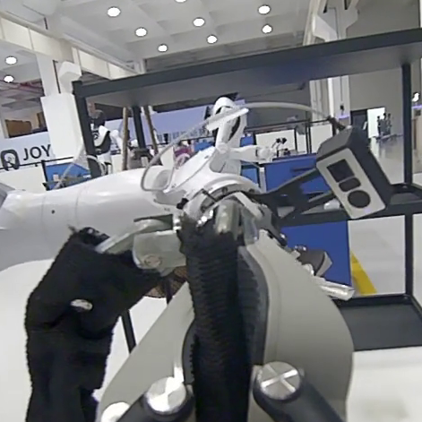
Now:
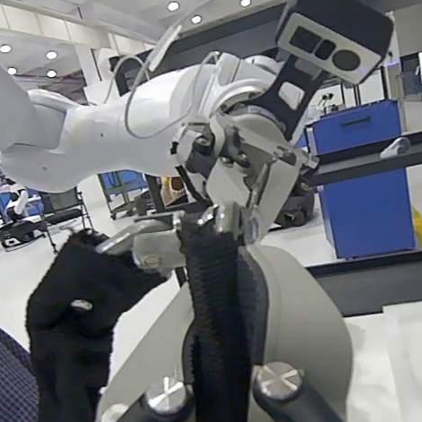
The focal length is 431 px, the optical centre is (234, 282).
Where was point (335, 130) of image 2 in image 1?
[286, 174]
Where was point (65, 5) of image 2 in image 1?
[32, 14]
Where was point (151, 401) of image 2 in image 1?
on the gripper
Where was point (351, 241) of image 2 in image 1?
hidden
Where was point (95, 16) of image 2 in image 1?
[61, 29]
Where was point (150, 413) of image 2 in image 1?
on the gripper
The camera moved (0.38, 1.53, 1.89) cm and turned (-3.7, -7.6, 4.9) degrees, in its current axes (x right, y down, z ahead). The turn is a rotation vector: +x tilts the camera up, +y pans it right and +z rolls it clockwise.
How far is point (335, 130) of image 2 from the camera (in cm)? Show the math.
Same point in image 1: (286, 174)
Lens distortion: small
Corrected for the turn = (286, 174) rotated by (3.7, 7.6, -4.9) degrees = (336, 134)
Disparity in y = 134 - 130 = 4 px, too small to triangulate
Depth by eye ~ 215.1 cm
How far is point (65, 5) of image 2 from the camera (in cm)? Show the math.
Same point in image 1: (32, 14)
Lens distortion: too large to triangulate
Depth by eye ~ 626.6 cm
